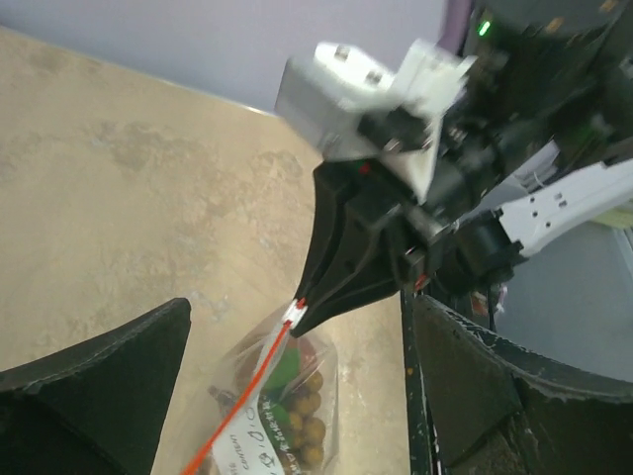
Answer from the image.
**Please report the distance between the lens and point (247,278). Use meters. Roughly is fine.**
0.49 meters.

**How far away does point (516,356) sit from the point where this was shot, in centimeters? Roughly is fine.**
9 centimeters.

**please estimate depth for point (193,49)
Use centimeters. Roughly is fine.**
61 centimeters.

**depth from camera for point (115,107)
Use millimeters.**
547 millimeters.

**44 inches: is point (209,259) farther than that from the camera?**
No.

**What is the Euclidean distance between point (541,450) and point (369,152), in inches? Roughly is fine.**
4 inches.

